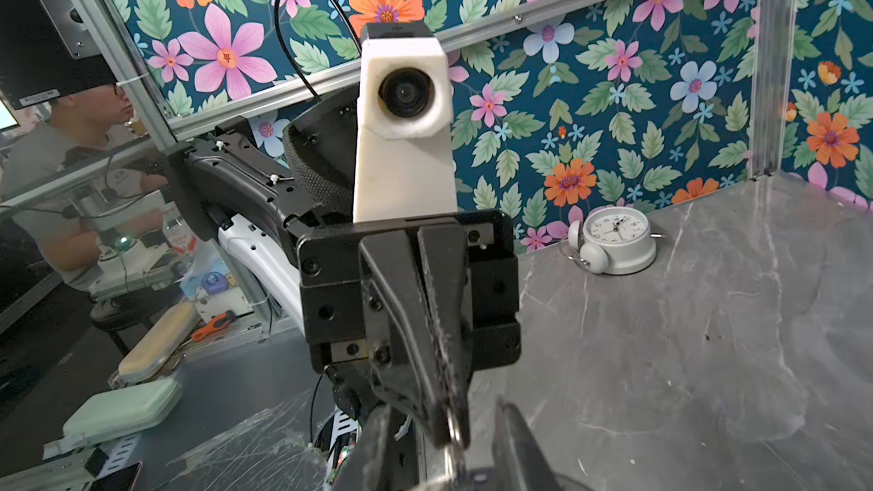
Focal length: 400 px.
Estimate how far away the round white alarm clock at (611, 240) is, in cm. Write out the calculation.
True size ≈ 12.0 cm
Edges: (611, 206), (611, 274)
Apparent size = 274 - 206 = 68 px
Depth = focal length * true size / apparent size = 400 * 12.0 / 68 = 70.6 cm
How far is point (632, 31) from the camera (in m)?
0.693
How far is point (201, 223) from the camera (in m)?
0.434
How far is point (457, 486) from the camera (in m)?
0.068
